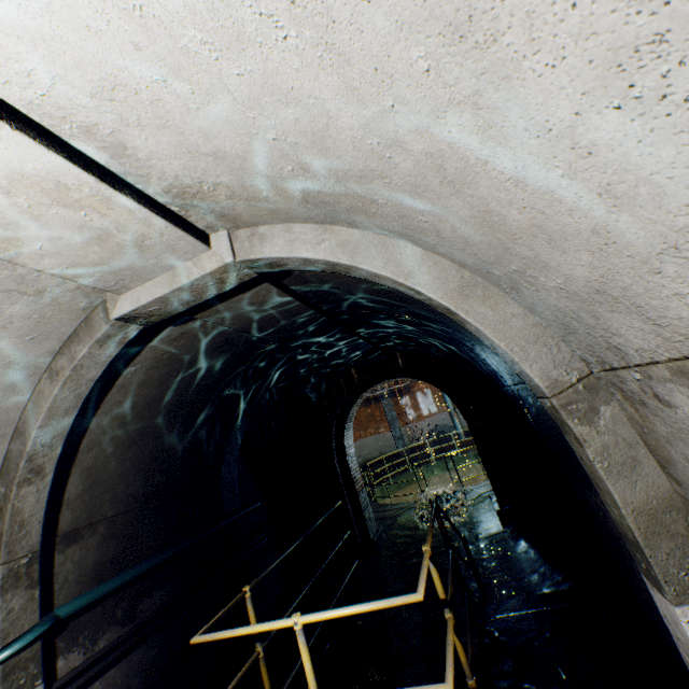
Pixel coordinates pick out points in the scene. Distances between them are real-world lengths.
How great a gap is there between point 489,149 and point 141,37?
3.58 feet

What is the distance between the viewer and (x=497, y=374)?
4.11 meters

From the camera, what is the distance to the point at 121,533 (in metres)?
3.69

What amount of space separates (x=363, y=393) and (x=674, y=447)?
8.03 metres

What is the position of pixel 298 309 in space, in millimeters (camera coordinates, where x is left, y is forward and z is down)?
(513, 3861, -392)

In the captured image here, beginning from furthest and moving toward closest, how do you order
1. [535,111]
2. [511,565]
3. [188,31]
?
[511,565], [188,31], [535,111]

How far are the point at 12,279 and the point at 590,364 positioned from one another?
127 inches

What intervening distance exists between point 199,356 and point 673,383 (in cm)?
406

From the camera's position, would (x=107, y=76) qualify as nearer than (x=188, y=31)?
No

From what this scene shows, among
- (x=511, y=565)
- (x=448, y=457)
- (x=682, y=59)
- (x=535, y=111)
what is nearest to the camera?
(x=682, y=59)

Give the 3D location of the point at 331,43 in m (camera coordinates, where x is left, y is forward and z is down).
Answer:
(0.03, 0.87, -0.76)

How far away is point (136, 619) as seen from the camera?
3.59 metres

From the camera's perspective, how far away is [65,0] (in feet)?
3.17

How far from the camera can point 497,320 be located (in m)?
1.77

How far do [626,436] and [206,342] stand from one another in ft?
12.3

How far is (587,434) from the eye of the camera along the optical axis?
1.59 metres

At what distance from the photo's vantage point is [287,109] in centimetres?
120

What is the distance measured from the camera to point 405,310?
13.3 feet

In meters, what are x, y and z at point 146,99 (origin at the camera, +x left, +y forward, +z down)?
(0.74, 1.30, -0.92)

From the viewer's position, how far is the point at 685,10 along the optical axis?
44 cm

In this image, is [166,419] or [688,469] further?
[166,419]

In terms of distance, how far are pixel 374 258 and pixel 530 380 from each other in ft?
3.51

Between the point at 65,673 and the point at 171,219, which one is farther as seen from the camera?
the point at 65,673
